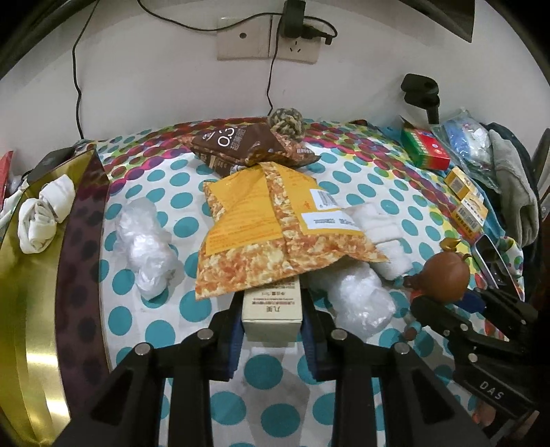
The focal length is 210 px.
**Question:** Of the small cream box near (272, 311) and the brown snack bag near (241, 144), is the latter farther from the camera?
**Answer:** Yes

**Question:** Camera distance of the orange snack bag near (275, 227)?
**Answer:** About 110 mm

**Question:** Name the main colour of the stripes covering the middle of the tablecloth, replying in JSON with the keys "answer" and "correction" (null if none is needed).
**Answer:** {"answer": "teal", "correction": "The middle of the tablecloth is covered in dots, not stripes."}

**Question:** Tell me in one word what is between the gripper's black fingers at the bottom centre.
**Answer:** Box

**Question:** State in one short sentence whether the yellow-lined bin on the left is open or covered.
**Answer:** The bin is open at the top.

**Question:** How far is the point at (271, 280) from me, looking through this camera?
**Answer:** About 96 mm

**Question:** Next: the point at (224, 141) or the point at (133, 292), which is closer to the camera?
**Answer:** The point at (133, 292)

